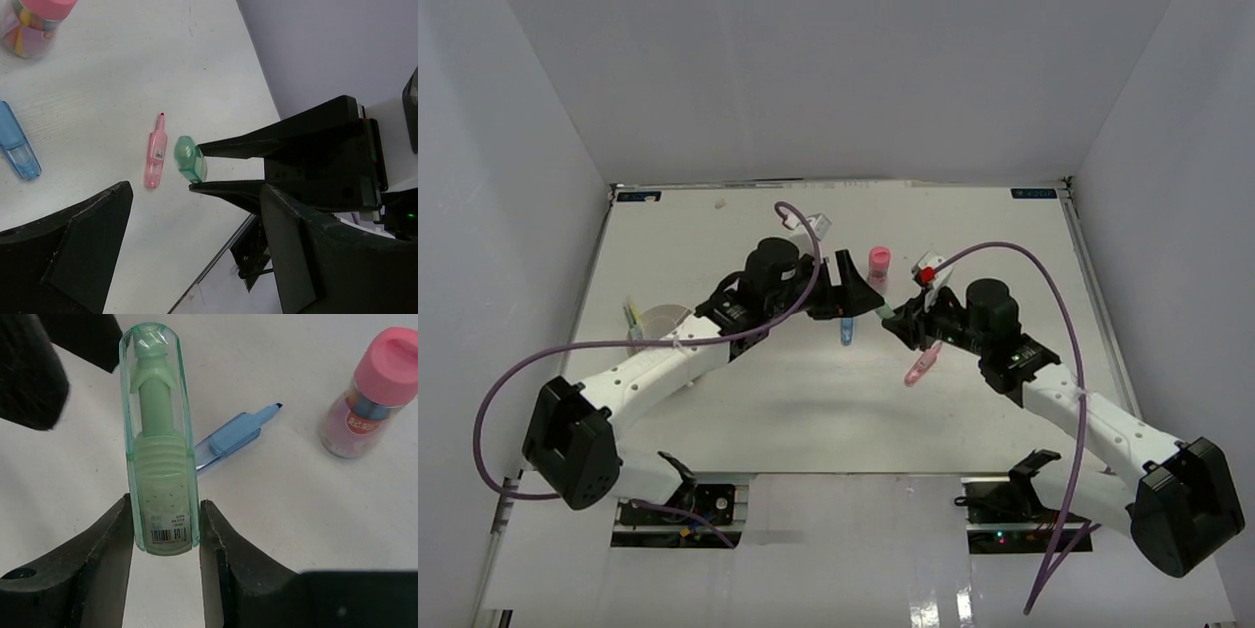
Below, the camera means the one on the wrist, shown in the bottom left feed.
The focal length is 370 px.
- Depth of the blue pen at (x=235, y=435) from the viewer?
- 33.3 cm
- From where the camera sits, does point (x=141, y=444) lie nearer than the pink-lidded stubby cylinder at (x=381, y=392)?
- Yes
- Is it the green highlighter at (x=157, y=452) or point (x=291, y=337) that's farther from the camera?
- Point (x=291, y=337)
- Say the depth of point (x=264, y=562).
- 8.6 cm
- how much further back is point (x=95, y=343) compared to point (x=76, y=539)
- 5.0 cm
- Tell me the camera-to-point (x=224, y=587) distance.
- 6.7 cm
